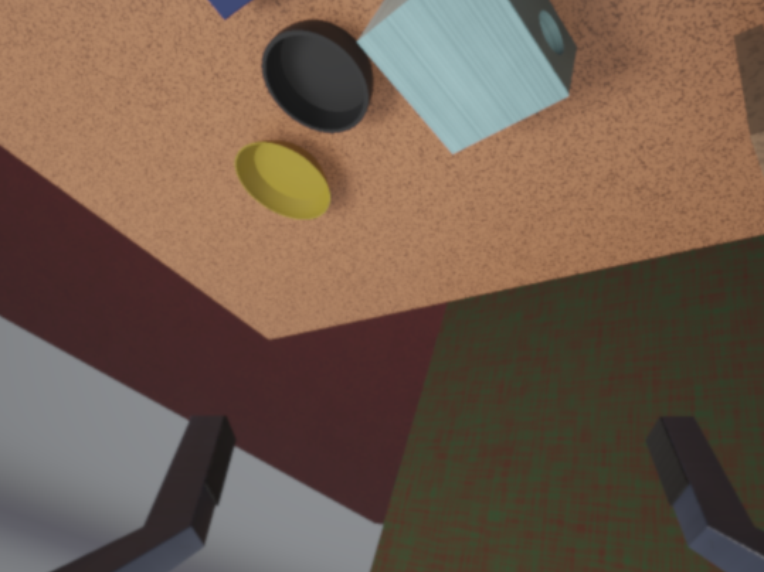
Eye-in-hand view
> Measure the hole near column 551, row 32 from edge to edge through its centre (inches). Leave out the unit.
0.9
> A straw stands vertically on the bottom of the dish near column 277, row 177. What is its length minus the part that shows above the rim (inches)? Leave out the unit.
0.5
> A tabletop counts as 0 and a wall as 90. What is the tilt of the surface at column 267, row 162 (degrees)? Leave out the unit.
0
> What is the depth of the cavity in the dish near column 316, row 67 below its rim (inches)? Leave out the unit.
0.6
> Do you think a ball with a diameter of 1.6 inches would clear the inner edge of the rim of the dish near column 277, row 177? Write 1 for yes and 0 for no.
1
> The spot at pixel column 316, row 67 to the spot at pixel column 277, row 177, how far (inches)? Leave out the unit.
4.5
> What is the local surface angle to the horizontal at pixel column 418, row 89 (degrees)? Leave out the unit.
0
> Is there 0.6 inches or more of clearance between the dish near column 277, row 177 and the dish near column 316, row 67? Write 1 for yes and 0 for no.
1
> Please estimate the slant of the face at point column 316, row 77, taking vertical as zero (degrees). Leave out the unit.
90
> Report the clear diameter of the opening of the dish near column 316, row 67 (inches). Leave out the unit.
2.4
